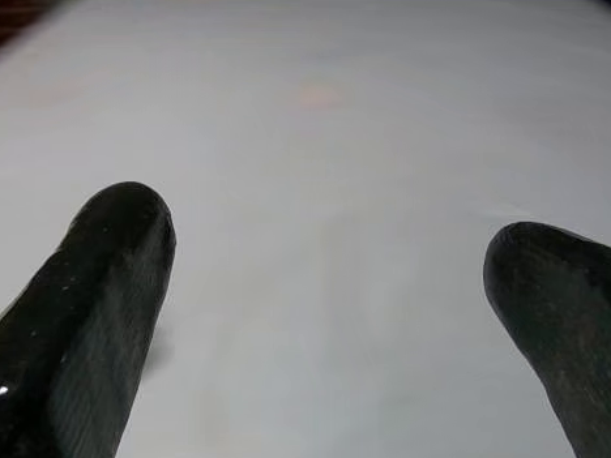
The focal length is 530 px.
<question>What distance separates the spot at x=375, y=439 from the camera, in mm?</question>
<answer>248 mm</answer>
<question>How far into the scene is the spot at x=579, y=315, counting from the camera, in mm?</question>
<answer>78 mm</answer>
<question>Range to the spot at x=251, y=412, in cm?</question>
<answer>26.2 cm</answer>
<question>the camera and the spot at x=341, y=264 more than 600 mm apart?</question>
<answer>no</answer>
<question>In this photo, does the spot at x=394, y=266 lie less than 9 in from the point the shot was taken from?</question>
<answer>no</answer>
